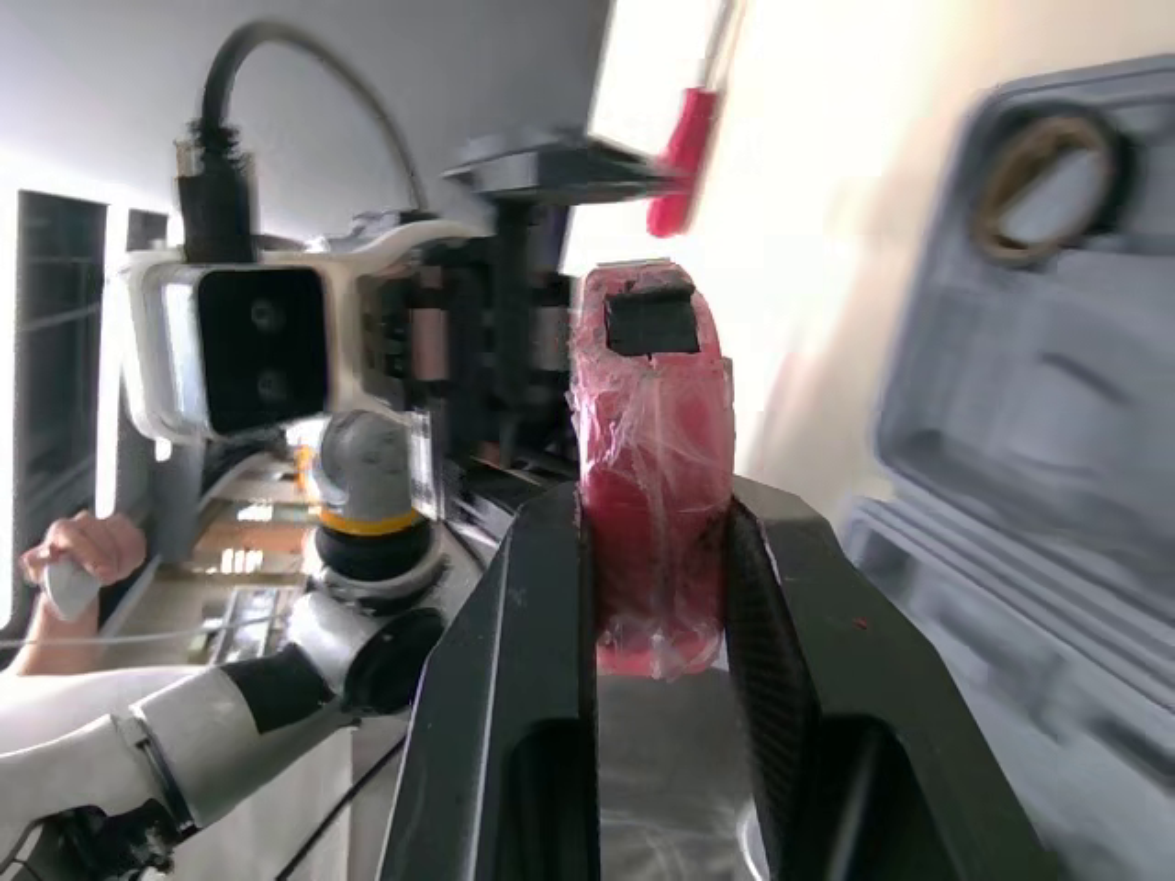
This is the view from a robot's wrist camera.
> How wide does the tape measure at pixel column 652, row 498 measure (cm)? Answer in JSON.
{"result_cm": 1.8}
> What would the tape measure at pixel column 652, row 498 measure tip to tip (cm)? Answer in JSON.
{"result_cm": 5.9}
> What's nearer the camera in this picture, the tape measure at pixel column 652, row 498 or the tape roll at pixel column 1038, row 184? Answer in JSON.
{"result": "tape measure"}
